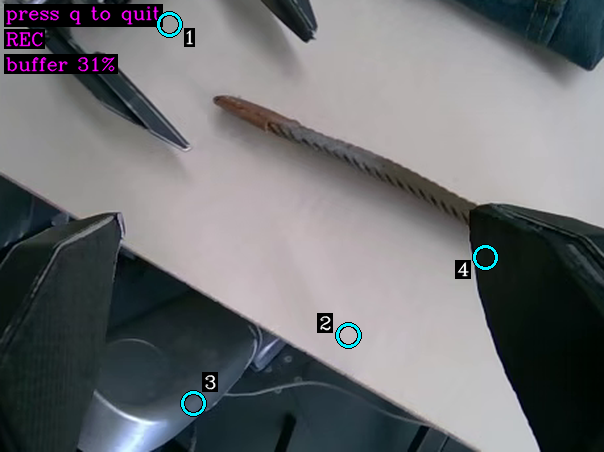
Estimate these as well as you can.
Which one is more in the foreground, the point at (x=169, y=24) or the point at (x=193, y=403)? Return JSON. {"result": "point at (x=169, y=24)"}
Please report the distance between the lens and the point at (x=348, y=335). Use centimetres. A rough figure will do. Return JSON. {"result_cm": 25}
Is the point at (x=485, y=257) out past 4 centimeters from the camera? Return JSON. {"result": true}
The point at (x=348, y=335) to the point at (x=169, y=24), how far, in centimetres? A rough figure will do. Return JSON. {"result_cm": 18}
